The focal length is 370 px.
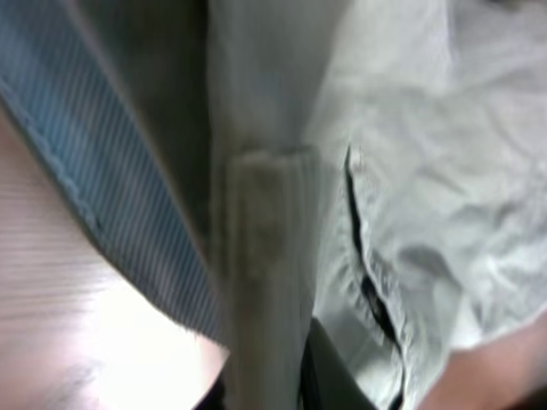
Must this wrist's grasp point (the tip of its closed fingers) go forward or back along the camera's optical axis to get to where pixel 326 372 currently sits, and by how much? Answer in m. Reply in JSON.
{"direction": "back", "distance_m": 0.032}

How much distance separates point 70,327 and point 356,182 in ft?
0.56

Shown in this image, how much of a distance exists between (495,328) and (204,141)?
33.0 centimetres

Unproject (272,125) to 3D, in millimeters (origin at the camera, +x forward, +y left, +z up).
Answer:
(175, 0, 37)

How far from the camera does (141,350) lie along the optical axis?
0.20 meters

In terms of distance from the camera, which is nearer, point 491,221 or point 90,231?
point 90,231

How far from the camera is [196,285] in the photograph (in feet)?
0.61

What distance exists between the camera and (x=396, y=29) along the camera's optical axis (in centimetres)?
21.0

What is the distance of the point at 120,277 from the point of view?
0.595 feet

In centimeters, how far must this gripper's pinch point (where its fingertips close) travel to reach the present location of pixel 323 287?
14.4

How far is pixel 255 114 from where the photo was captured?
170mm

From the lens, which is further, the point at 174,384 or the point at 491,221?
the point at 491,221

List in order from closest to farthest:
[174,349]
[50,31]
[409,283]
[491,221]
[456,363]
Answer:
1. [50,31]
2. [174,349]
3. [409,283]
4. [491,221]
5. [456,363]

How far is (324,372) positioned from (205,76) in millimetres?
140

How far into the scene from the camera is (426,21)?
21.9 cm

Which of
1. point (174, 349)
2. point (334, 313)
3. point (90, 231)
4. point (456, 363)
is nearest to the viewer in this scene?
point (90, 231)

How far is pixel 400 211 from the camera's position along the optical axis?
0.25 metres

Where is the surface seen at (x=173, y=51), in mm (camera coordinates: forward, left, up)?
(161, 43, 66)

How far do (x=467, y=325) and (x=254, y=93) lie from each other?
28.1 centimetres

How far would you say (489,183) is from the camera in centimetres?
28.8

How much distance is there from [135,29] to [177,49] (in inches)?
0.71

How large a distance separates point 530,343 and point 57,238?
451 millimetres

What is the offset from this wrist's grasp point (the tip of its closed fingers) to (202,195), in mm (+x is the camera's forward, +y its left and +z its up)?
(79, 35, 38)

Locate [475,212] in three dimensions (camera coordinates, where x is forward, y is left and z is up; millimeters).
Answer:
(290, -161, -6)

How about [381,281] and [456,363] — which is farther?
[456,363]

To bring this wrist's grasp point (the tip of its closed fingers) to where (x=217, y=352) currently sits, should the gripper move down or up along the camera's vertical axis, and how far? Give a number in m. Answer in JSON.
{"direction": "down", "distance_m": 0.052}

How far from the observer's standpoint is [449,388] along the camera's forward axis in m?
0.34
